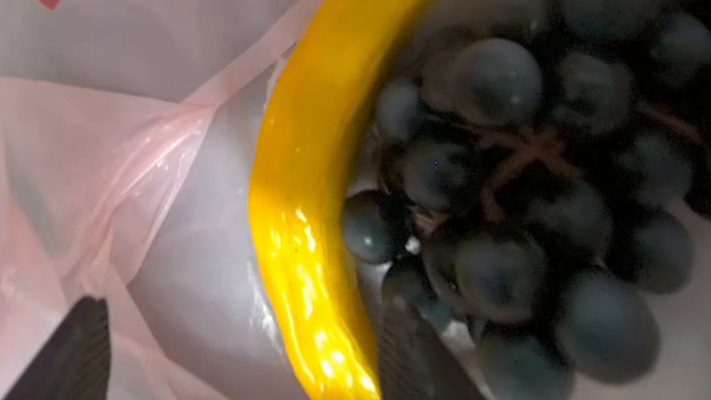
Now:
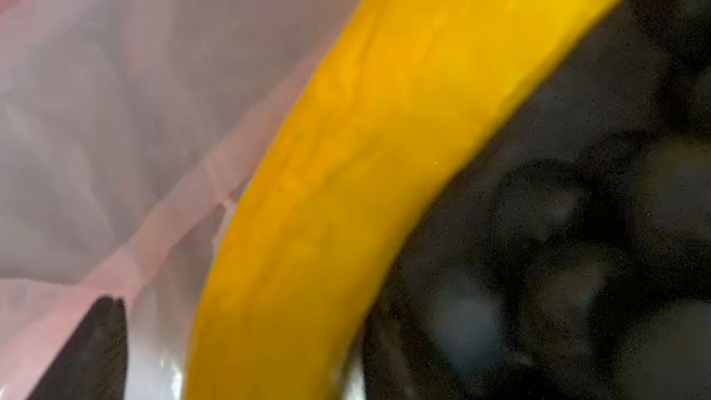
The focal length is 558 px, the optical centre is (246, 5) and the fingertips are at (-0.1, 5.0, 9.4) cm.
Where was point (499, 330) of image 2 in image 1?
[415, 98]
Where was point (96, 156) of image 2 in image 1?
[199, 25]
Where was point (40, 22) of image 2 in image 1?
out of view
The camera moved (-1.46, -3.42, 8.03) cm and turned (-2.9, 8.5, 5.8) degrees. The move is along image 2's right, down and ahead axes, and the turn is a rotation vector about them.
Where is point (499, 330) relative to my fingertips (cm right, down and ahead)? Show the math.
Same point in image 1: (415, 98)
Lens distortion: small
With the camera's turn undone = (415, 98) rotated by (2.9, -8.5, -5.8) degrees = (334, 54)
Disparity in y = 54 - 330 = -276 px
Pixels from centre = 54 - 5 = 49 px
Depth = (focal length * move down - pixels from centre * move ahead) / disparity = (558 * (-3.42) - 49 * 8.03) / (-276) = (-1908.36 - 393.47) / (-276) = -2301.83 / (-276) = 8.3 cm
Right of the camera: about 3.8 cm
Down from the camera: about 4.6 cm
From the fingertips = (right, down, depth) - fingertips = (3.8, 4.6, 8.3) - (-0.1, 5.0, 9.4) = (3.9, -0.4, -1.1) cm
If I closed now, would that point be between the fingertips? maybe
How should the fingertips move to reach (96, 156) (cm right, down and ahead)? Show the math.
Same point in image 1: (199, 25)
Lens distortion: small
With the camera's turn undone = (199, 25) rotated by (2.9, -8.5, -5.8) degrees = (115, 6)
Disparity in y = 6 - 156 = -150 px
Pixels from centre = 6 - 5 = 1 px
Depth = (focal length * move down - pixels from centre * move ahead) / disparity = (558 * (-3.42) - 1 * 8.03) / (-150) = (-1908.36 - 8.03) / (-150) = -1916.39 / (-150) = 12.8 cm
Right of the camera: about -3.4 cm
Down from the camera: about 3.2 cm
From the fingertips = (right, down, depth) - fingertips = (-3.4, 3.2, 12.8) - (-0.1, 5.0, 9.4) = (-3.3, -1.8, 3.4) cm
If I closed now, would that point be between the fingertips? no
